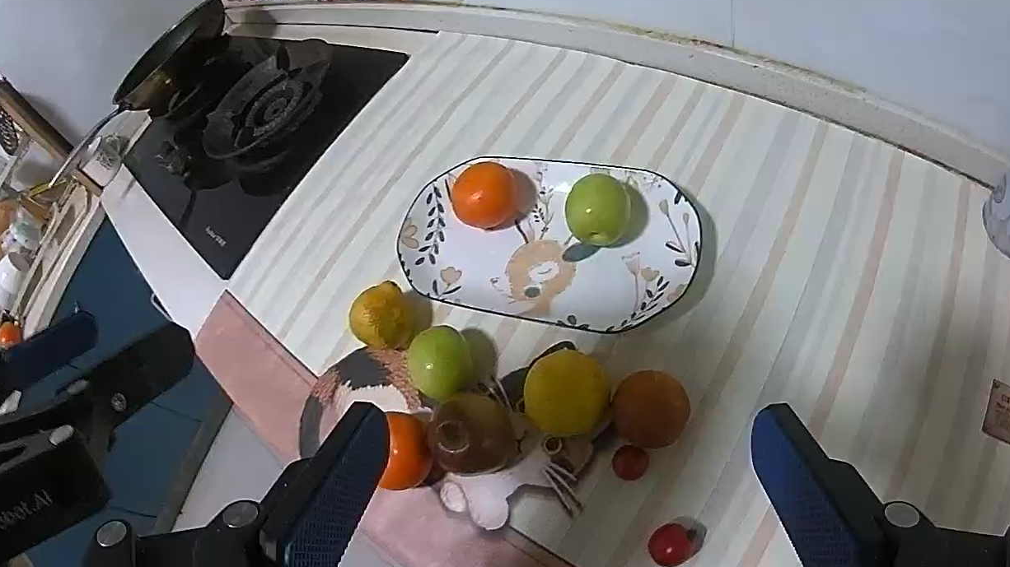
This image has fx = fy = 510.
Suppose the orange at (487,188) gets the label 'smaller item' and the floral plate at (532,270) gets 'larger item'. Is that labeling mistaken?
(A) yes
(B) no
(B) no
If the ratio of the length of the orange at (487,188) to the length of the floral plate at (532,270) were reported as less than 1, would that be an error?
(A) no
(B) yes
(A) no
